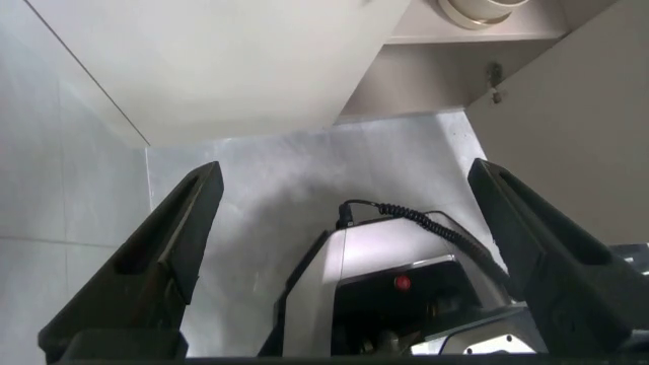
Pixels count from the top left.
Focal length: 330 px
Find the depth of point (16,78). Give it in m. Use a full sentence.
The picture puts point (16,78) at a depth of 0.329 metres.
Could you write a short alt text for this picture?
A wrist-camera view looks down past open black gripper jaws at a robot base on a grey floor beside an open pale cabinet.
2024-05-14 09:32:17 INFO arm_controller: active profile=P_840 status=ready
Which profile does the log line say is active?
The active profile is P_840.
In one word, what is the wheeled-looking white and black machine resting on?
Floor
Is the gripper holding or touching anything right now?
Nothing, its jaws are empty
